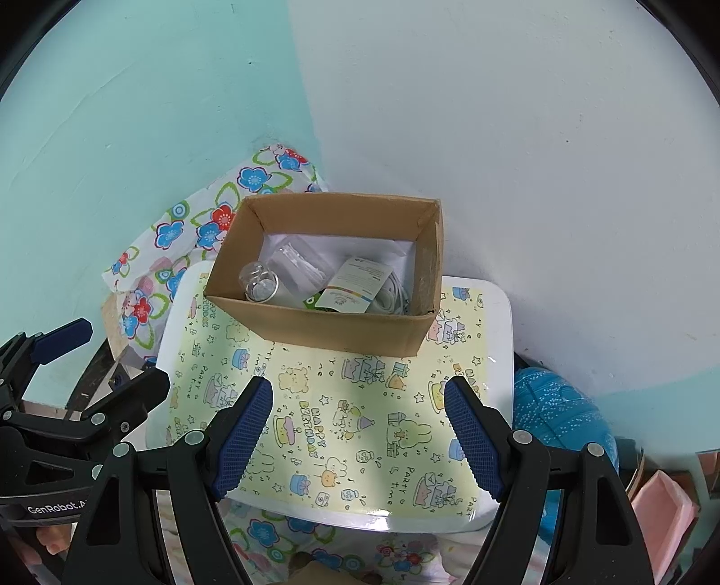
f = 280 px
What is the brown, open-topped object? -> A cardboard box
Is it the case that the box @ (333,326) lies farther from the camera than the sheet @ (360,405)? -> no
Tell me how far into the scene pixel (212,378) sits, measured from the camera. (Unit: millimetres) A rough figure will do. Digits only. -> 401
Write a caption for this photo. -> A robot gripper faces an open cardboard box of small items on a cartoon-patterned table.
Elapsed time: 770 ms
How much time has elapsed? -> 770 ms
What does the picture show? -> Black gripper fingers reach over a small white-edged table with a yellow cartoon print, where an open cardboard box holds a clear glass-like item, plastic packaging, a printed card or packet and a white cable, with floral fabric and a blue bundle nearby.
Of pixel (524,462) and the jar @ (261,281), which is a longer way from the camera? -> jar @ (261,281)
